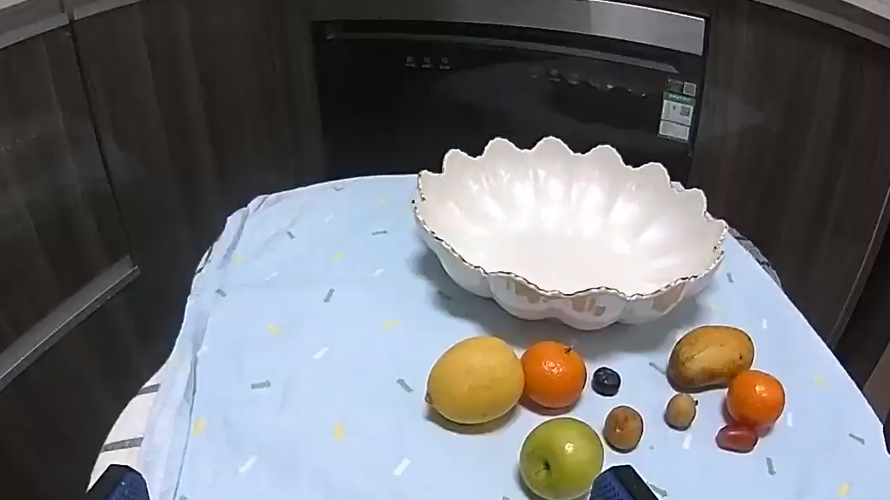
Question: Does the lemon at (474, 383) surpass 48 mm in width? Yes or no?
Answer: yes

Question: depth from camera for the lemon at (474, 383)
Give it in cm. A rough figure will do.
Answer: 32 cm

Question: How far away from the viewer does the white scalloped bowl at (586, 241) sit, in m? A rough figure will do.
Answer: 0.50 m

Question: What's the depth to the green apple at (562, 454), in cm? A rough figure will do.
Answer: 27 cm

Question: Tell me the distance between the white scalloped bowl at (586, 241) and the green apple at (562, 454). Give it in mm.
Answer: 299 mm

